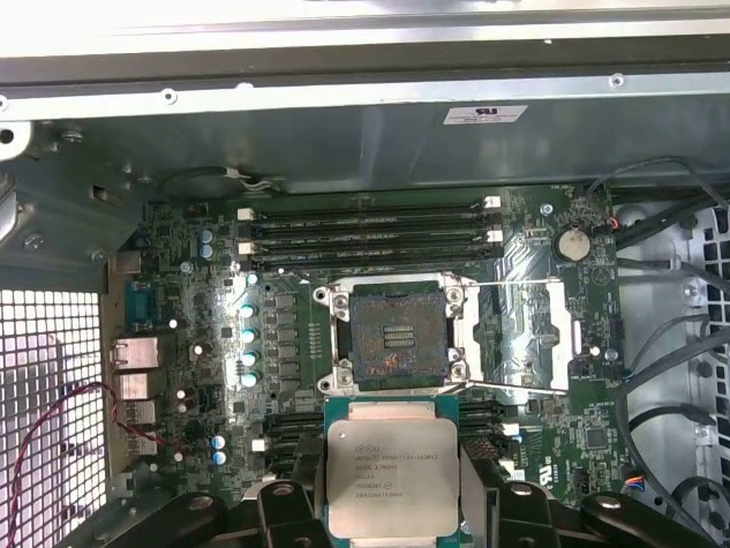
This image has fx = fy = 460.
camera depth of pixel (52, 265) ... 0.20 meters
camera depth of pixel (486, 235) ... 0.28 meters
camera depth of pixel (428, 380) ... 0.28 meters
